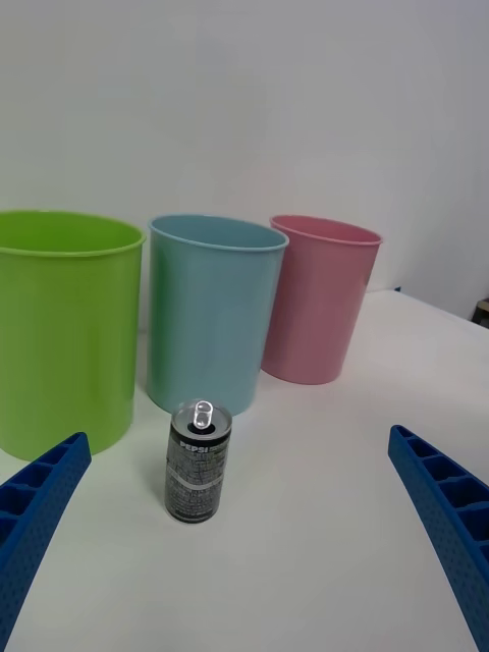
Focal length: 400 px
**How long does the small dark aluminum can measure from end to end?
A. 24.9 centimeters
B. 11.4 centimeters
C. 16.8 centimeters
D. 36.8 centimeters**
B.

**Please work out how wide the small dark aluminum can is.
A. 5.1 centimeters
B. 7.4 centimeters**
A.

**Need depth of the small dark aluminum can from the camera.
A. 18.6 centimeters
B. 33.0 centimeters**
B.

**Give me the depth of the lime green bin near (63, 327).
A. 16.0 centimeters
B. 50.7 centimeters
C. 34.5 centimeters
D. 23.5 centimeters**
C.

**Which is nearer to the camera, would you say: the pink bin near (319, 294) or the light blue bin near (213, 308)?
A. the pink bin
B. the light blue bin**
B.

